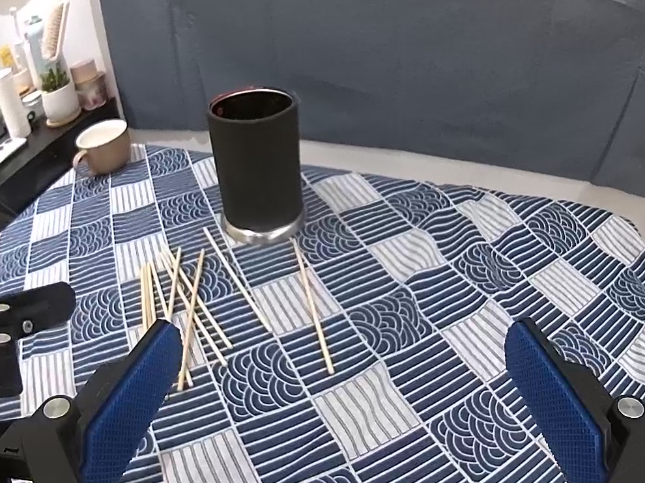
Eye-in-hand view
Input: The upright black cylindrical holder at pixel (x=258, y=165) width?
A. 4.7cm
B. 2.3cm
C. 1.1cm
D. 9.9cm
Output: D
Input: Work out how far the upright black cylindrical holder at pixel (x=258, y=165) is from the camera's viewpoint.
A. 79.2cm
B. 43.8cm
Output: B
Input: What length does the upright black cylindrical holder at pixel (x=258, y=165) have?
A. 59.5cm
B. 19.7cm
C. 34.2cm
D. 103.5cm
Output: B
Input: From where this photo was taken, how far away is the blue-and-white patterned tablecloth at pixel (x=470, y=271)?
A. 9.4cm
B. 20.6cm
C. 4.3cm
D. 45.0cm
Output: D
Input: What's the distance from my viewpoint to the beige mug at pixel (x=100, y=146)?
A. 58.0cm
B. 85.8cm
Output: A
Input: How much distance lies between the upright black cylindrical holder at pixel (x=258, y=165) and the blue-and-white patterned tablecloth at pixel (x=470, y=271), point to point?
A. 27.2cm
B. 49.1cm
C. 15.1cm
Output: A
